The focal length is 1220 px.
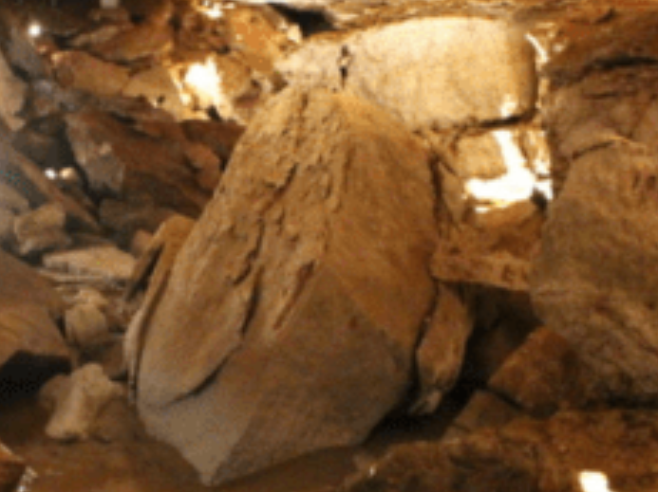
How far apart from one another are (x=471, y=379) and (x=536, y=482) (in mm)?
6318

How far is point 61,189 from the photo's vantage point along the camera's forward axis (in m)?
17.0

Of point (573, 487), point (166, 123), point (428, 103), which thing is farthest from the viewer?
point (166, 123)

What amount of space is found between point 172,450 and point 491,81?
4155 mm

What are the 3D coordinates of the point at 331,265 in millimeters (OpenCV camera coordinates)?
(12, 153, 9433)

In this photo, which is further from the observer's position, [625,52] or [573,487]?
[625,52]

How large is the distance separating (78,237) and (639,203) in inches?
367

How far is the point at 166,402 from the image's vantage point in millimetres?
9990

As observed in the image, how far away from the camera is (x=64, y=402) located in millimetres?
10372

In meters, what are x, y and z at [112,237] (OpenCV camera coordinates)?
(-2.94, -0.12, 16.46)

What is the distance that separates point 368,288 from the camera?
9.54 meters

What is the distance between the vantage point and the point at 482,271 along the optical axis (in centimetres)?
991

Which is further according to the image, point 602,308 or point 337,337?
point 337,337

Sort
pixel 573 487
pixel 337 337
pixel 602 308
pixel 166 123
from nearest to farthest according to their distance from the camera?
pixel 573 487, pixel 602 308, pixel 337 337, pixel 166 123

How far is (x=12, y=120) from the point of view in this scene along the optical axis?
1762 cm

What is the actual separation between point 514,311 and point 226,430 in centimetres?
253

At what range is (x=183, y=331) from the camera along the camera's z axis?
1000 cm

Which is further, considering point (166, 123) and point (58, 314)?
point (166, 123)

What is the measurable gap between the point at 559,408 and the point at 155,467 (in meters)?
3.31

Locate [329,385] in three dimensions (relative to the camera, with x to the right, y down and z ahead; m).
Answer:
(-0.01, 1.07, 9.46)

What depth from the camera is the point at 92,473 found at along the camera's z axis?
955cm

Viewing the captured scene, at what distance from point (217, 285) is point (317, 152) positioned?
1383mm

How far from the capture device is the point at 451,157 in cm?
1098
